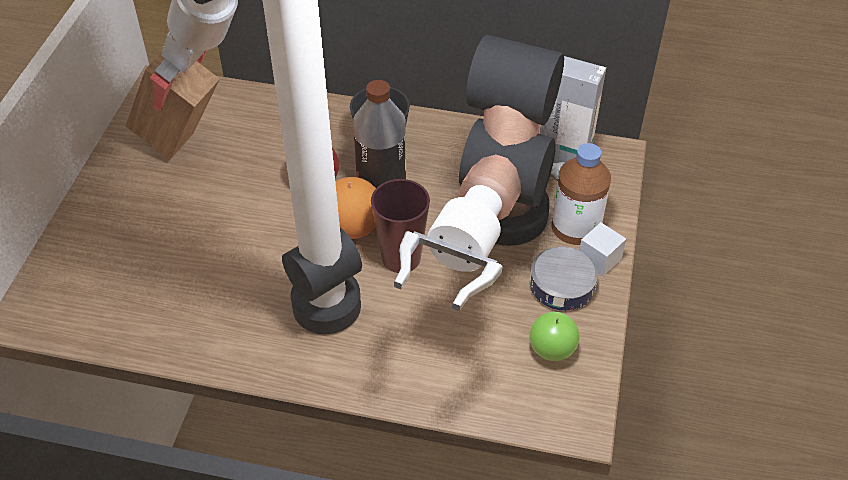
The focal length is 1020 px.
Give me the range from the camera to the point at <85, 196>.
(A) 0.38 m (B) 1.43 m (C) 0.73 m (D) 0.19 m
B
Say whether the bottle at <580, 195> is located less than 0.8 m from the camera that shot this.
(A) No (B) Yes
A
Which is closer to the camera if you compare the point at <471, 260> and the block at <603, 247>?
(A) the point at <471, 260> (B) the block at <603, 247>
A
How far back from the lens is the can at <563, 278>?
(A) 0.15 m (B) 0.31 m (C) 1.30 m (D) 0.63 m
C
